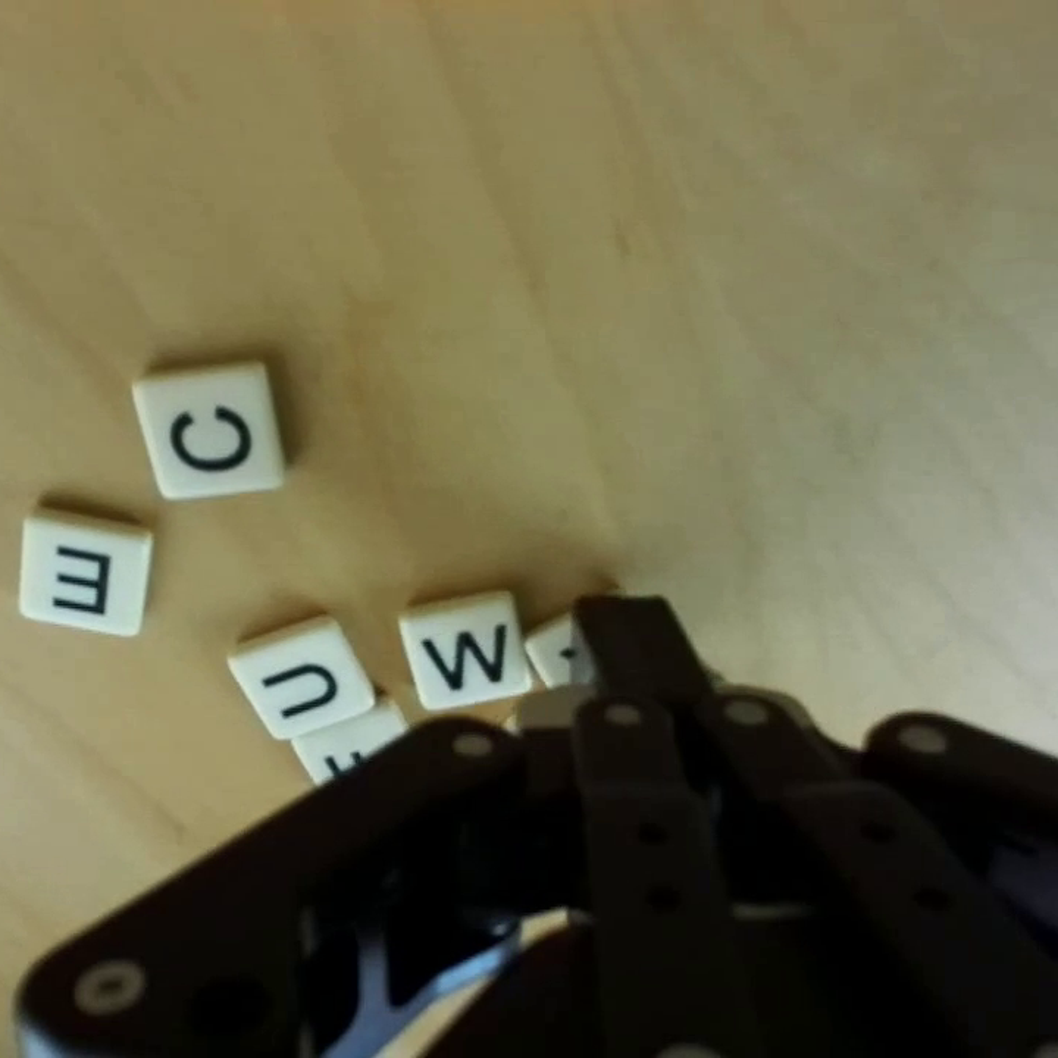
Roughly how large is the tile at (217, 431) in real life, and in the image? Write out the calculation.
True size ≈ 1.9 cm
Edges: (144, 441), (277, 423)
Size in the image = √((277 − 144)² + (441 − 423)²) = 134 px
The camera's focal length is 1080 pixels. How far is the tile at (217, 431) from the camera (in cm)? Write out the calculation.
Distance = focal length × true size / size in the image = 1080 × 1.9 / 134 = 15.3 cm
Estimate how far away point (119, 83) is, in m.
0.134
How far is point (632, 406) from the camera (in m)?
0.156
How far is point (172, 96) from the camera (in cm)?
13.4
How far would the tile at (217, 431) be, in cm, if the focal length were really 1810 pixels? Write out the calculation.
Distance = focal length × true size / size in the image = 1810 × 1.9 / 134 = 25.7 cm
